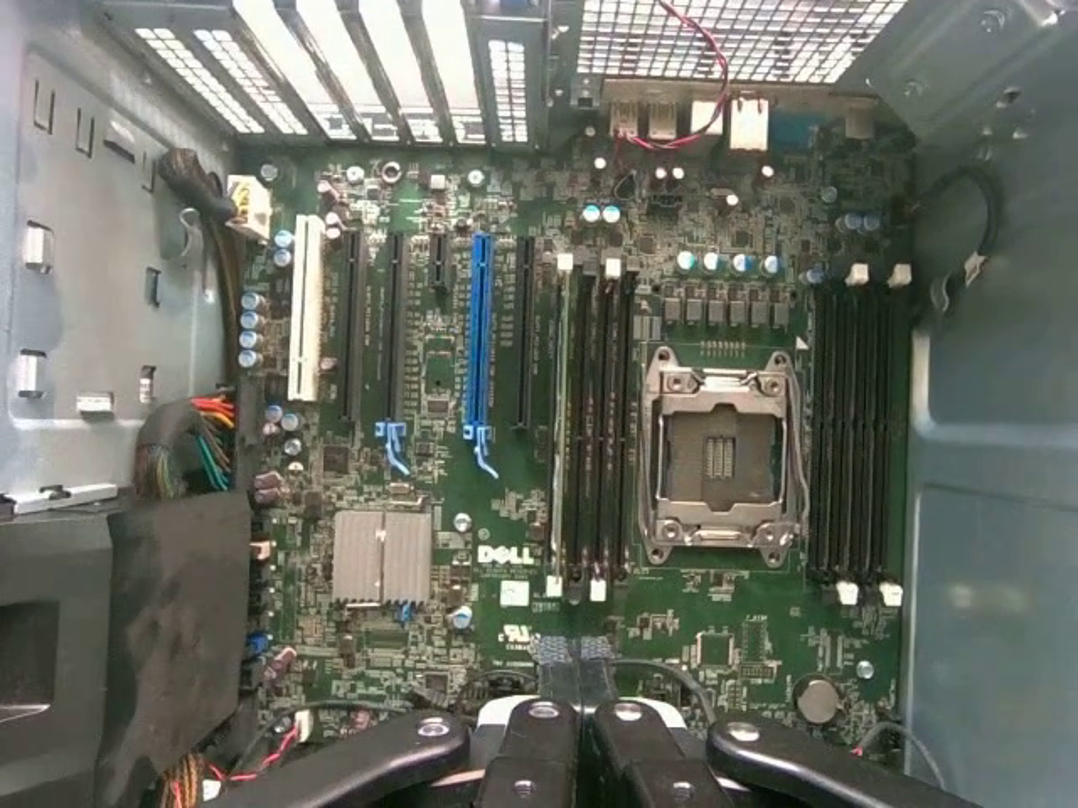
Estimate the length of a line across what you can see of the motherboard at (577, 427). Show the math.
True span ~ 30.9 cm
Edges: (264, 423), (904, 433)
Span in the image = sqrt((904 - 264)**2 + (433 - 423)**2) = 640 px
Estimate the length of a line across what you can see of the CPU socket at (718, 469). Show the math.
True span ~ 8.5 cm
Edges: (716, 548), (721, 369)
Span in the image = sqrt((721 - 716)**2 + (548 - 369)**2) = 179 px
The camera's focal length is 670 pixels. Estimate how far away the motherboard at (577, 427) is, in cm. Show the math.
Depth = focal length * true span / span in the image = 670 * 30.9 / 640 = 32.3 cm
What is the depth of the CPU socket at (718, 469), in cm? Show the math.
Depth = focal length * true span / span in the image = 670 * 8.5 / 179 = 31.8 cm
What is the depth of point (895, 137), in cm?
32.5
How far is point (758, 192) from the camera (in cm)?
32.5
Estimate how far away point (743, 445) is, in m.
0.320
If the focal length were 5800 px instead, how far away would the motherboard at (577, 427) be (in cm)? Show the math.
Depth = focal length * true span / span in the image = 5800 * 30.9 / 640 = 280.0 cm
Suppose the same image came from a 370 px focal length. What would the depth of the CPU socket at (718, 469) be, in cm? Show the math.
Depth = focal length * true span / span in the image = 370 * 8.5 / 179 = 17.6 cm
